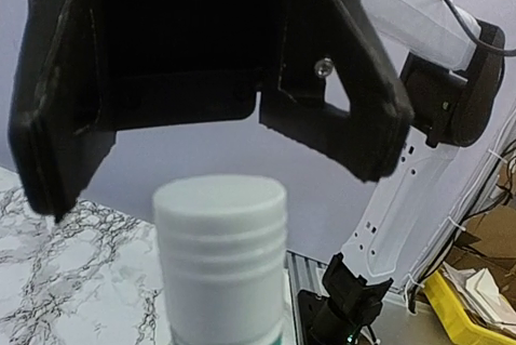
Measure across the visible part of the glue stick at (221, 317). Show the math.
Physical size ≈ 1.6 cm
Edge pixels: (168, 317), (282, 317)
Apparent size = 282 - 168 = 114 px
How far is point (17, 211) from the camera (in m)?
0.51
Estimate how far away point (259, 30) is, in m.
0.12
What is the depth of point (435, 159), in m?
0.33
